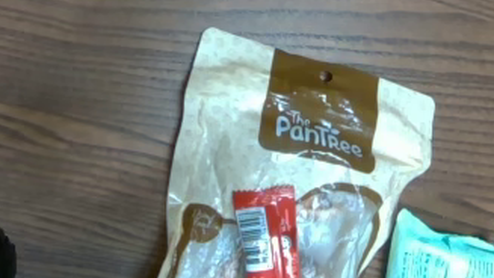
Is the gripper pointing at the brown snack pouch at (298, 123) tightly enough, meaning within 0.041 m? no
How far ahead along the tool axis is the brown snack pouch at (298, 123) from the TCP, in metres? 0.164 m
